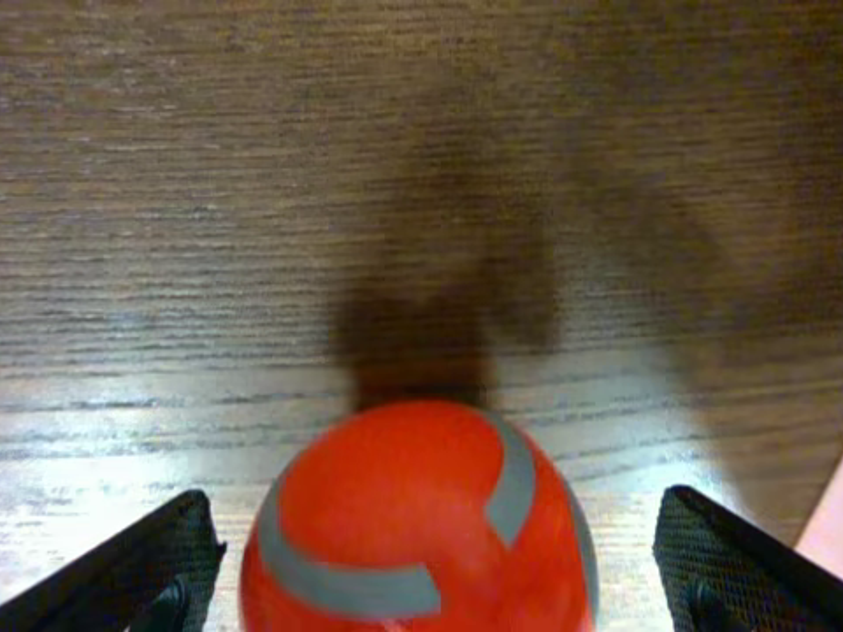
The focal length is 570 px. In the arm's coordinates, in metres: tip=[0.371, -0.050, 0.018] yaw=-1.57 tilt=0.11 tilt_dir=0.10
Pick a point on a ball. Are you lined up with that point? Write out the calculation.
Ball: pixel (418, 536)
Going straight down, the gripper lands at: (437, 519)
Offset right in the picture ≈ -0.002 m
Offset up in the picture ≈ 0.009 m (as if seen from straight overhead; perspective puts the point's pixel below the landing spot)
Picture right, in the arm's axes = (cos(yaw), sin(yaw)) = (cos(-1.57), sin(-1.57)) = (0.001, -1.000)
Picture up, in the arm's axes = (-sin(yaw), cos(yaw)) = (1.000, 0.001)
Move = offset right × picture right + offset up × picture up = -0.002 × (0.001, -1.000) + 0.009 × (1.000, 0.001) = (0.009, 0.002) m
Goal = tip + move = (0.371, -0.050) + (0.009, 0.002) = (0.380, -0.048) m
Length of the move = √(0.009² + 0.002²) = 0.009 m
Lined up (within 0.02 m)? 0.009 < 0.02, so yes
